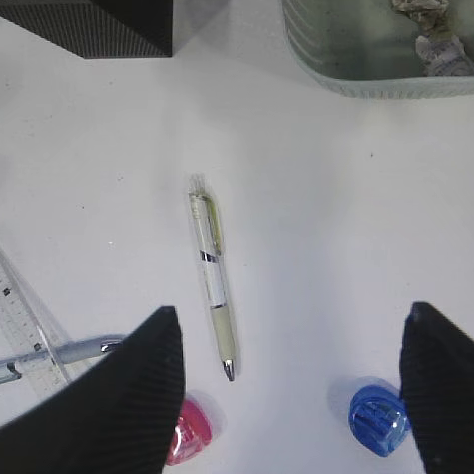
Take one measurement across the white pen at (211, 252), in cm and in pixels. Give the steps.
True span ≈ 14.9 cm
Opposite edges: (197, 176), (234, 378)
Span in the image = √((234 − 197)² + (378 − 176)²) = 205 px
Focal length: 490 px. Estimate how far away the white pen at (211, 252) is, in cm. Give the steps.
Depth = focal length × true span / span in the image = 490 × 14.9 / 205 = 35.6 cm
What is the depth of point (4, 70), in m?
0.384
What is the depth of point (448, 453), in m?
0.090
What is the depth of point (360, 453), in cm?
34.6
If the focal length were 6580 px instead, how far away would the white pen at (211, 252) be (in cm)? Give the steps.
Depth = focal length × true span / span in the image = 6580 × 14.9 / 205 = 478.3 cm
